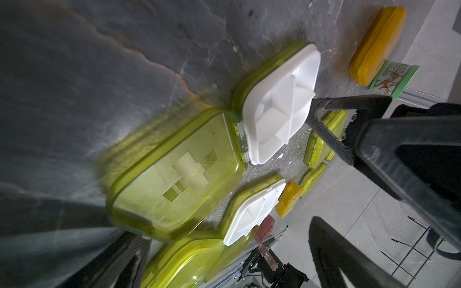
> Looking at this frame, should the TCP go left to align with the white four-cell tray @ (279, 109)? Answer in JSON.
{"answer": false}
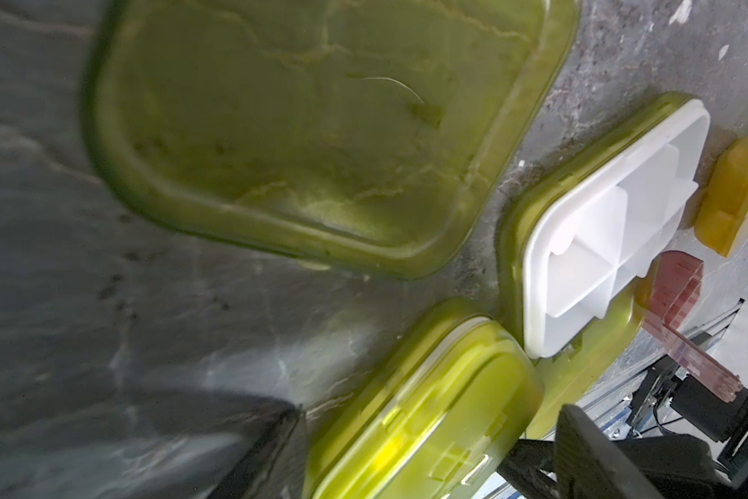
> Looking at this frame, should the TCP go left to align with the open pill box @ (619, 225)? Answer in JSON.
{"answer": false}
